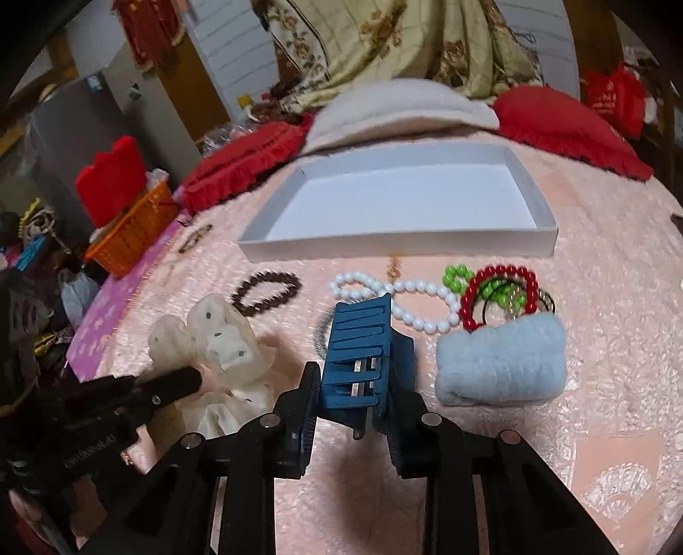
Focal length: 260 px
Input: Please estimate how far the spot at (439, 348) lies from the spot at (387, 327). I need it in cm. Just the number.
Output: 4.4
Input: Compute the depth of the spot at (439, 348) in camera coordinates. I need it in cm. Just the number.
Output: 13.8
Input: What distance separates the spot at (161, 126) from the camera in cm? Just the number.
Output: 109.1
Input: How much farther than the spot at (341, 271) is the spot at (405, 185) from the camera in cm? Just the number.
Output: 6.6
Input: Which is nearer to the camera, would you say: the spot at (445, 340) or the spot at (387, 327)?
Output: spot at (387, 327)
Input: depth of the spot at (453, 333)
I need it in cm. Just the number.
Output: 14.0
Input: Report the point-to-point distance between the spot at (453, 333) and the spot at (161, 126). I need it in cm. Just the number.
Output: 193.3
